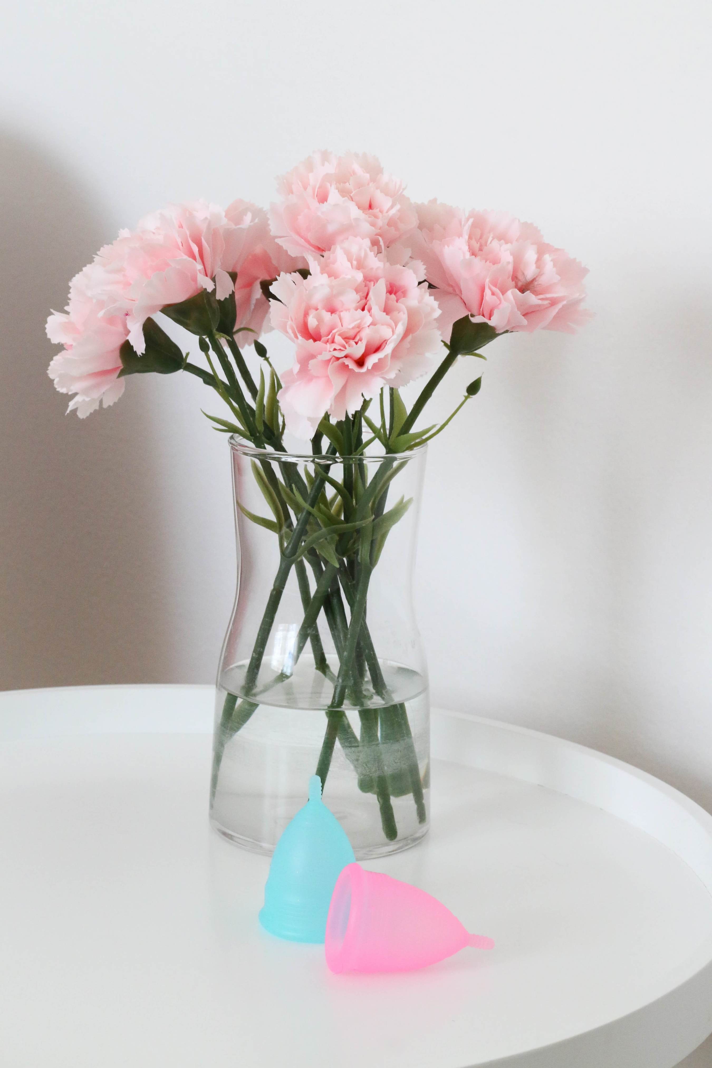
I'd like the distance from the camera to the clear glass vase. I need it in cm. 69.7 cm
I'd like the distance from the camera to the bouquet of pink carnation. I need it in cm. 61.7 cm
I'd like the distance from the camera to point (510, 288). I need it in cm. 65.3 cm
